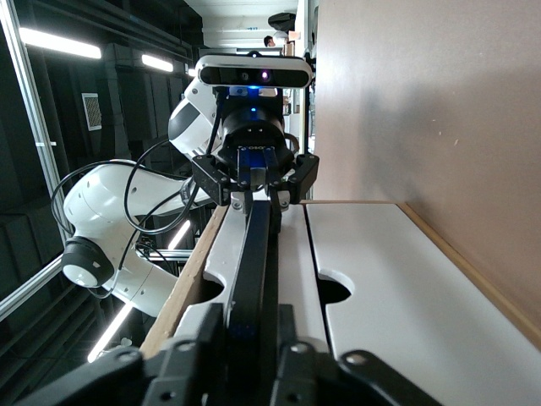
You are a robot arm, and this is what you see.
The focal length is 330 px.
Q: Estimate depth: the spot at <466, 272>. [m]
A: 0.243
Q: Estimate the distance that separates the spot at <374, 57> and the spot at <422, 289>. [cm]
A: 41.1
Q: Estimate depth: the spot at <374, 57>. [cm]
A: 50.4
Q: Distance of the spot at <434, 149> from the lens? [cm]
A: 31.0
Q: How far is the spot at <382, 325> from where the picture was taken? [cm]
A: 18.2
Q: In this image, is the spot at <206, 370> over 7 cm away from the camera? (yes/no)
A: yes
